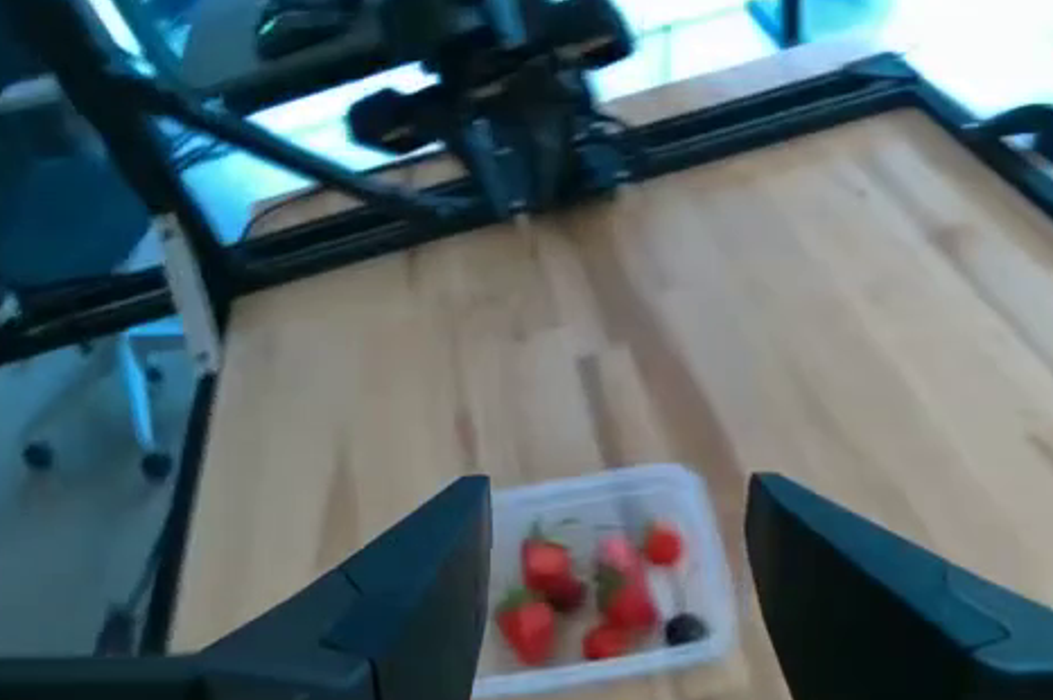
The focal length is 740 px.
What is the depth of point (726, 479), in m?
0.508
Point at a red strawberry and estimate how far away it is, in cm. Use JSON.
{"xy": [606, 640], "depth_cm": 43.4}
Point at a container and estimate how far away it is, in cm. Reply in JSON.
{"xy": [602, 502], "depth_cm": 47.4}
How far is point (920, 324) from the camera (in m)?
0.570
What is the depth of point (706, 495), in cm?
50.3
